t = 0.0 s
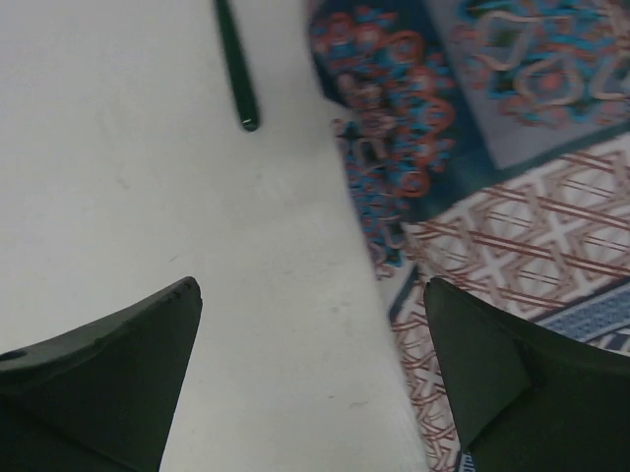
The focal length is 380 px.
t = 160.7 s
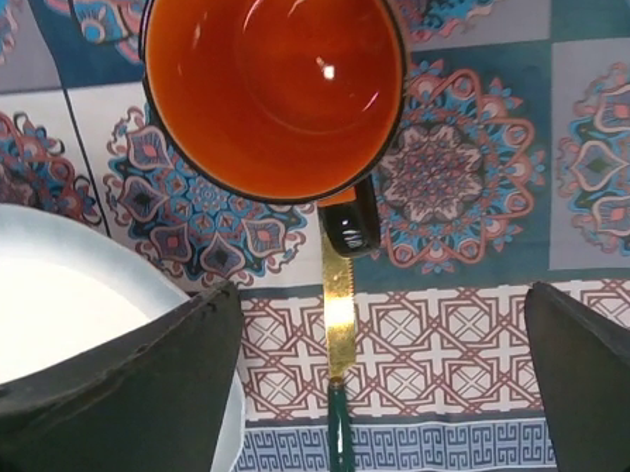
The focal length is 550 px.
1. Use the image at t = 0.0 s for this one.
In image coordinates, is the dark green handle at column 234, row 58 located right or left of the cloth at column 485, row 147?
Left
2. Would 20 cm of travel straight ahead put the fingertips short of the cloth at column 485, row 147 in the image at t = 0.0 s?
No
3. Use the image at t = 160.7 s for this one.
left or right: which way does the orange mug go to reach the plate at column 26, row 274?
Left
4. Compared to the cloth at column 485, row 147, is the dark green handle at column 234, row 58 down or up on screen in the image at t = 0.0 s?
Up
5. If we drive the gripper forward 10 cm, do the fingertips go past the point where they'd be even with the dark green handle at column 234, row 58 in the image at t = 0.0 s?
No
